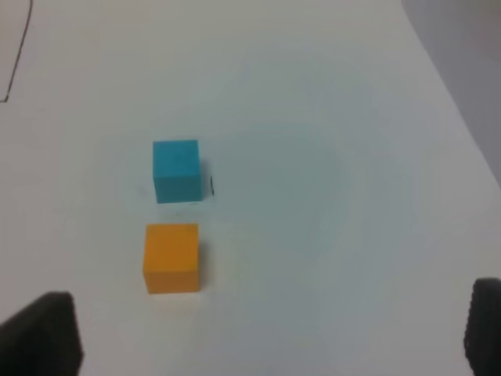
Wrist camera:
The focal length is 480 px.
> Am I closer to the matte blue cube at pixel x=176, y=160 or to the orange cube at pixel x=171, y=244? Answer in JSON.
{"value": "orange cube"}
